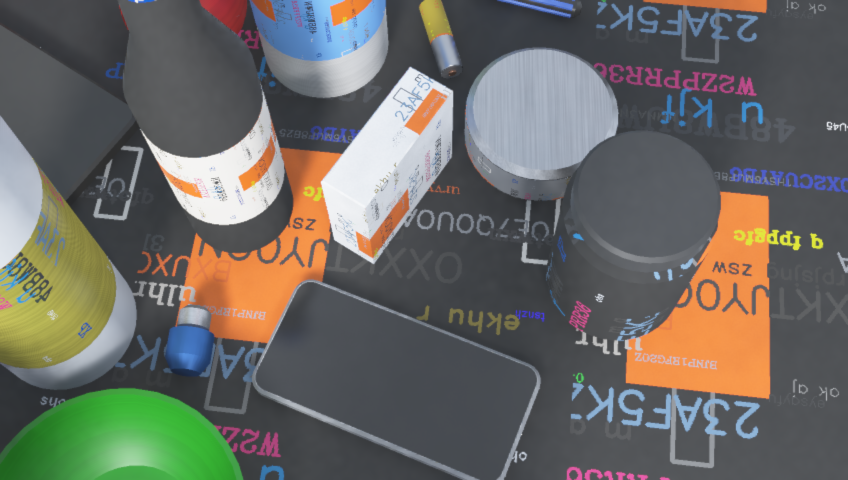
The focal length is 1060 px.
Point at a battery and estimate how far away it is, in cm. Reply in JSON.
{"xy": [441, 38], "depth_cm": 63.4}
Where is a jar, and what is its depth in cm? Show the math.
Location: (632, 234)
Endpoints: (558, 217), (706, 254)
Span in the image = √((706 − 558)² + (254 − 217)²) = 153 px
Real span ≈ 7.0 cm
Depth = focal length × real span / span in the image = 1060 × 7.0 / 153 = 48.5 cm
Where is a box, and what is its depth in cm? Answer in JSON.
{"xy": [390, 165], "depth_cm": 53.3}
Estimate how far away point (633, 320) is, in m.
0.54
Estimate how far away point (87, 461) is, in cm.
54.1
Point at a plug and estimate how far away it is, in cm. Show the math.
Location: (190, 342)
Endpoints: (185, 375), (196, 305)
Span in the image = √((196 − 185)² + (375 − 305)²) = 71 px
Real span ≈ 3.7 cm
Depth = focal length × real span / span in the image = 1060 × 3.7 / 71 = 55.2 cm
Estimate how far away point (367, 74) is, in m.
0.63
